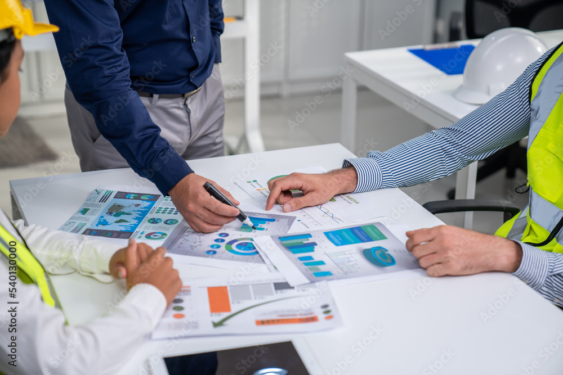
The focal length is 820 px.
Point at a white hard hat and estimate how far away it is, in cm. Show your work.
Location: (497, 63)
Opposite edges: (458, 98), (534, 33)
Apparent size = √((534 - 458)² + (98 - 33)²) = 100 px
True size ≈ 26.3 cm
Distance = focal length × true size / apparent size = 820 × 26.3 / 100 = 215.7 cm
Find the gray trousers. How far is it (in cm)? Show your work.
Location: (166, 113)
Opposite edges: (72, 140), (223, 114)
Apparent size = √((223 - 72)² + (140 - 114)²) = 153 px
True size ≈ 37.2 cm
Distance = focal length × true size / apparent size = 820 × 37.2 / 153 = 199.4 cm
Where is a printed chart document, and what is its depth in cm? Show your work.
Location: (248, 308)
Opposite edges: (165, 312), (335, 305)
Apparent size = √((335 - 165)² + (312 - 305)²) = 170 px
True size ≈ 27.6 cm
Distance = focal length × true size / apparent size = 820 × 27.6 / 170 = 133.1 cm
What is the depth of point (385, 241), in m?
1.510
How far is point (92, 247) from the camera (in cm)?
142.8
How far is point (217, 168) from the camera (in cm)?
180.5
